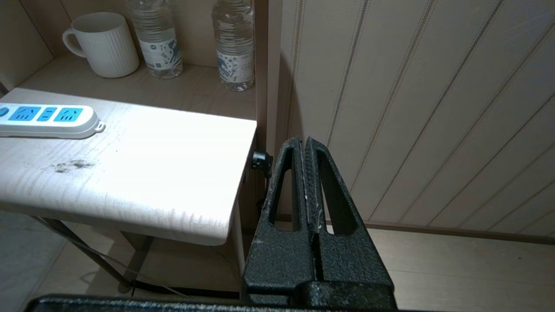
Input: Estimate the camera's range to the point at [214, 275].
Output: 1014 mm
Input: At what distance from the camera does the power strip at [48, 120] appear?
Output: 425 mm
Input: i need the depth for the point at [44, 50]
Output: 557 mm
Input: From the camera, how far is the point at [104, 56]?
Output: 508 mm
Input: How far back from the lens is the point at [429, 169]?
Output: 762 mm
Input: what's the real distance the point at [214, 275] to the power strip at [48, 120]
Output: 774 mm
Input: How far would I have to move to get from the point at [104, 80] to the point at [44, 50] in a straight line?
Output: 148 mm
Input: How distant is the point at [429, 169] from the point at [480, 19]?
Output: 396 mm
